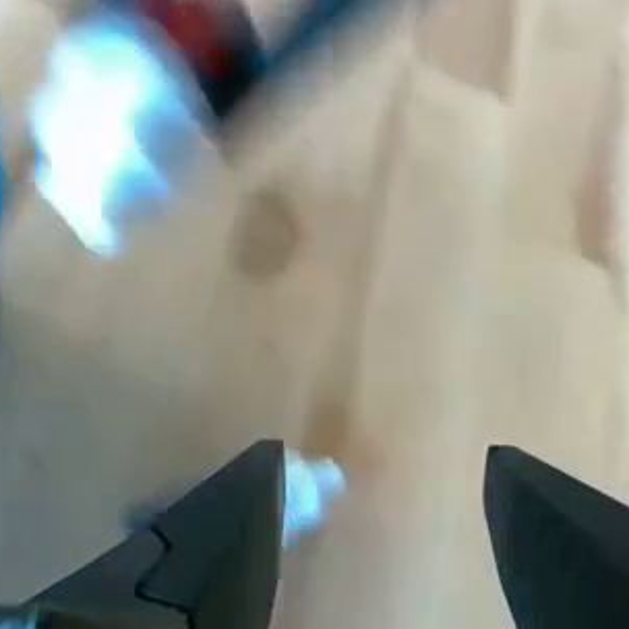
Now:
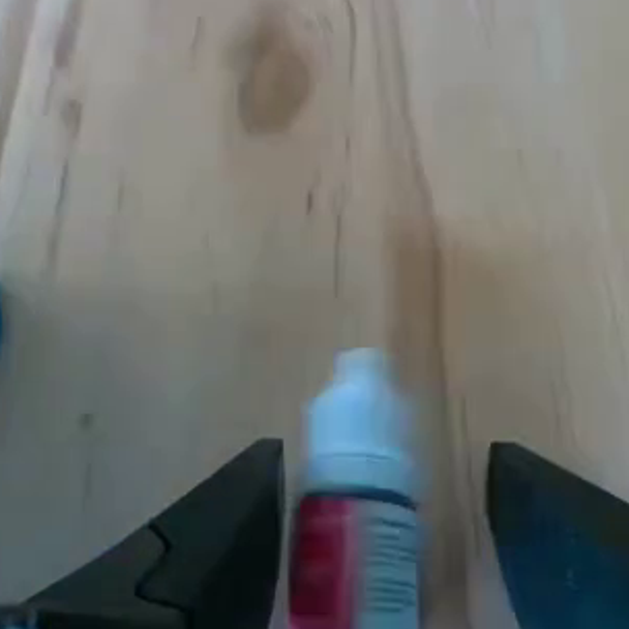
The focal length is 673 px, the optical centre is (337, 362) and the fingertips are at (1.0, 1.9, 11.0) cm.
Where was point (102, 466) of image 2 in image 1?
[26, 505]
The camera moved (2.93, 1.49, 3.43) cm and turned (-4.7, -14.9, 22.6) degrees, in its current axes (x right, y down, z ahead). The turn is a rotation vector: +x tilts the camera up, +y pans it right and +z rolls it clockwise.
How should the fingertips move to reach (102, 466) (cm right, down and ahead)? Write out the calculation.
Same point in image 1: (26, 505)
Lens distortion: small
Corrected for the turn = (26, 505) rotated by (4.7, 14.9, -22.6) degrees = (279, 508)
Shift in x = 279 - 102 = 177 px
Pixels from centre = 279 - 337 = -58 px
Depth = (focal length * move right - pixels from centre * move ahead) / shift = (673 * 2.93 - (-58) * 3.43) / 177 = (1971.89 - (-198.94)) / 177 = 2170.83 / 177 = 12.3 cm
Right of the camera = (x - centre x) * depth / focal length = (102 - 337) * 12.3 / 673 = -4.3 cm
Down from the camera = (y - centre y) * depth / focal length = (466 - 362) * 12.3 / 673 = 1.9 cm
From the fingertips = (right, down, depth) - fingertips = (-4.3, 1.9, 12.3) - (1.0, 1.9, 11.0) = (-5.3, 0.0, 1.3) cm
Between the fingers? no
